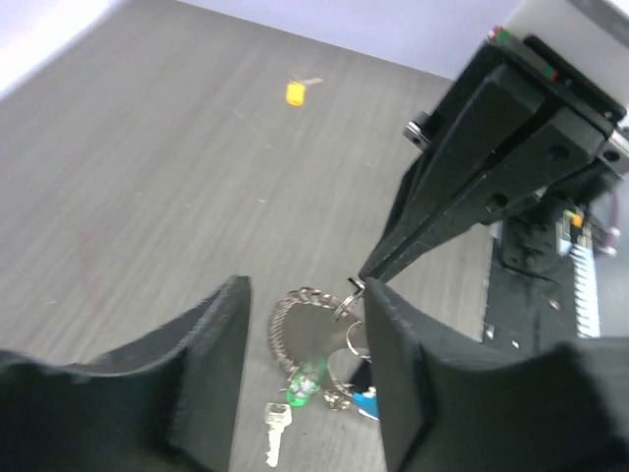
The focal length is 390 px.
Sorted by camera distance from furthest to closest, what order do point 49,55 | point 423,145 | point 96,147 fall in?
point 49,55
point 96,147
point 423,145

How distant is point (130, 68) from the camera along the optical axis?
23.61 inches

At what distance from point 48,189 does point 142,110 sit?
169 millimetres

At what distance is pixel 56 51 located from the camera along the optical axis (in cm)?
60.8

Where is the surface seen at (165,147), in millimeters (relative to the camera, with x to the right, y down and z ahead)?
(-202, -123, 518)

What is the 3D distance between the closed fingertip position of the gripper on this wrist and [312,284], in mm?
281

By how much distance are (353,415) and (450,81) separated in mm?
565

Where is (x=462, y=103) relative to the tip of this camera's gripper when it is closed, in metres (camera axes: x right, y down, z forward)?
(0.072, -0.081, 0.031)

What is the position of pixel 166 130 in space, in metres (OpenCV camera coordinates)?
(-0.207, -0.150, 0.535)

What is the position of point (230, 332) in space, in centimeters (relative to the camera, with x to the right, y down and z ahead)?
(-2.5, 2.8, 11.2)

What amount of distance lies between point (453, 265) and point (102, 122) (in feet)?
1.655

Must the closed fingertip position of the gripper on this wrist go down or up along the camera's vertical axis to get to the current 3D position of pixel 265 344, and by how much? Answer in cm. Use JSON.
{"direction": "down", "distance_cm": 8.9}

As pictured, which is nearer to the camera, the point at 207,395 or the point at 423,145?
the point at 207,395

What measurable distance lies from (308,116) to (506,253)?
333 millimetres

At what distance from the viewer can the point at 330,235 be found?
46.6 cm

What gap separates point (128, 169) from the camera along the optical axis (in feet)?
1.611

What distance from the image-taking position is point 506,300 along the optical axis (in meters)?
0.439

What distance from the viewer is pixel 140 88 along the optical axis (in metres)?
0.576

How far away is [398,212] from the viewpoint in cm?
23.0

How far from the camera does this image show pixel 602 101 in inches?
5.72

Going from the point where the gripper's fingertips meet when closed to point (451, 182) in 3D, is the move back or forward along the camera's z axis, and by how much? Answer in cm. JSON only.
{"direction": "forward", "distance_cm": 2.8}

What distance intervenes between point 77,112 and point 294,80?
0.322 metres

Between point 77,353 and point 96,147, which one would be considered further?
point 96,147

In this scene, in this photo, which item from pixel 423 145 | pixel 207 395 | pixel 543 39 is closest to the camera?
pixel 207 395

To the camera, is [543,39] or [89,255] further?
[89,255]

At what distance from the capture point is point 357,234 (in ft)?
1.543

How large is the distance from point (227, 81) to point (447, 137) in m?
0.517
